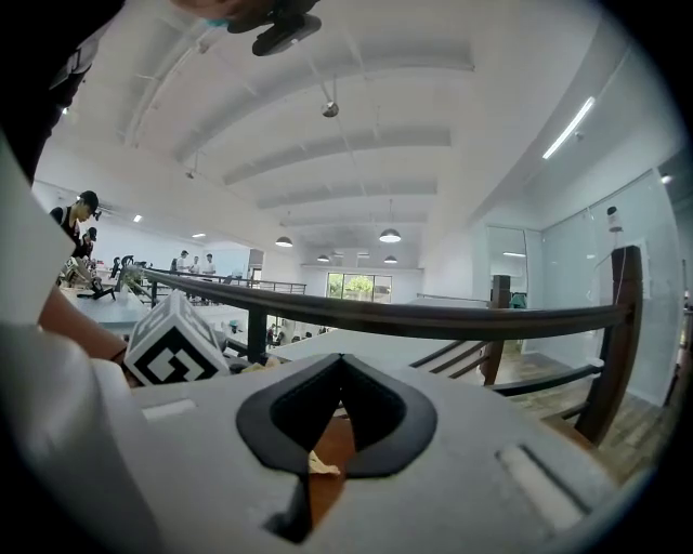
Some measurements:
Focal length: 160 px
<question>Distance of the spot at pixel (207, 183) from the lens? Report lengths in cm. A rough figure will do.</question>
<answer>348 centimeters.</answer>
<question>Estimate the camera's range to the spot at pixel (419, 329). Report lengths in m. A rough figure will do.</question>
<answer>0.36 meters.</answer>
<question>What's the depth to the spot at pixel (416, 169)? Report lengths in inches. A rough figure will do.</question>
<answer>122 inches.</answer>
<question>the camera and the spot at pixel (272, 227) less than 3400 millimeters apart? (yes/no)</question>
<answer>No.</answer>
